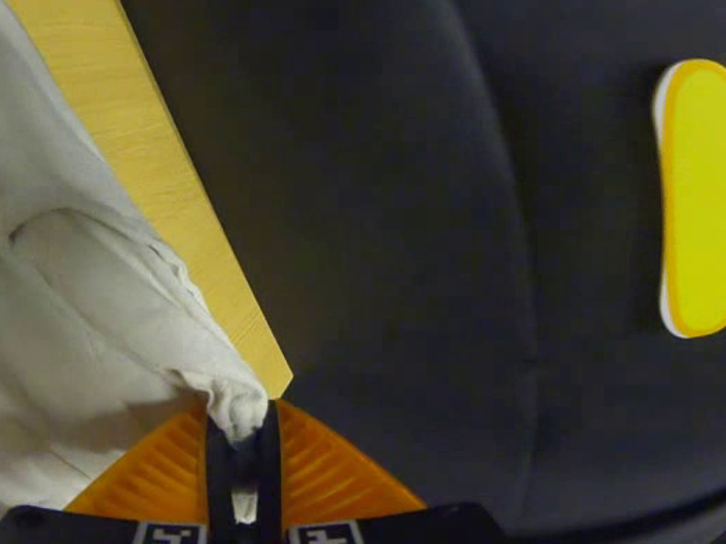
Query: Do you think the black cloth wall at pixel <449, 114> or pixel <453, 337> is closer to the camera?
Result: black cloth wall at pixel <449, 114>
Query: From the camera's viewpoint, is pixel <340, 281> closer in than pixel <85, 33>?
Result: No
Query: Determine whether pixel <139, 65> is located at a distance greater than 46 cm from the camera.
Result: No
